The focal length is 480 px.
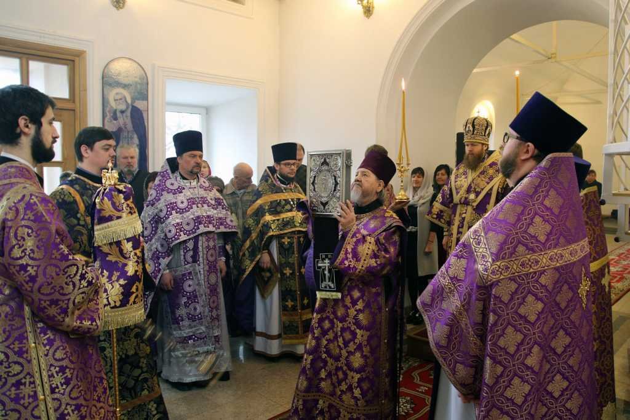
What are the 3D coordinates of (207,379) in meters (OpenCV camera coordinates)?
(-0.87, 1.37, 3.83)

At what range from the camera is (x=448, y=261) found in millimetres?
1909

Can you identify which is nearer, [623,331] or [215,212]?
[215,212]

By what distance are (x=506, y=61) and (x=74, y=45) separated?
10.2 m

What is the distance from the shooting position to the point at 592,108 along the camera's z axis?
53.1 feet

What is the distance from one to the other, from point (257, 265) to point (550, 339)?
318 cm

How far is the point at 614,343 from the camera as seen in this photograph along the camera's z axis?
190 inches

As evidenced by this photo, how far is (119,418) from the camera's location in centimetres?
264

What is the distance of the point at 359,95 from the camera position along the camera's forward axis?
6.17 metres

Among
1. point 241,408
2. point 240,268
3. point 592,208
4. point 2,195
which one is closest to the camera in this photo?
point 2,195

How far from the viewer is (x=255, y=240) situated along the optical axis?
455 cm

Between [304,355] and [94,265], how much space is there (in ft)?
4.73

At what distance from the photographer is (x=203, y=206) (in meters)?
3.98

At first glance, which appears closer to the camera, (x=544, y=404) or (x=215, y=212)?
(x=544, y=404)

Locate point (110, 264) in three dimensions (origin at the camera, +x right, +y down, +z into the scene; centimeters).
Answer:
(-86, 23, 200)

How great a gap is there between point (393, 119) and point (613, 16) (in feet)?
10.9

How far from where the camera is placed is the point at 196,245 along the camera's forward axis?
3879 mm

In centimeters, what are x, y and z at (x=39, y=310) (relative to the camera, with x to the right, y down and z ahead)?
(-97, 35, 167)

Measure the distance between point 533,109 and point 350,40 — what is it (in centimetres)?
479

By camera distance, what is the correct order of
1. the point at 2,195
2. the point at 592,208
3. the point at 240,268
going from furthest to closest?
the point at 240,268, the point at 592,208, the point at 2,195

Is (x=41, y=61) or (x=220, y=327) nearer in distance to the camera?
(x=220, y=327)

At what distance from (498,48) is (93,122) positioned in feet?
31.2

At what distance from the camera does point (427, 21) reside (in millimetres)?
5445
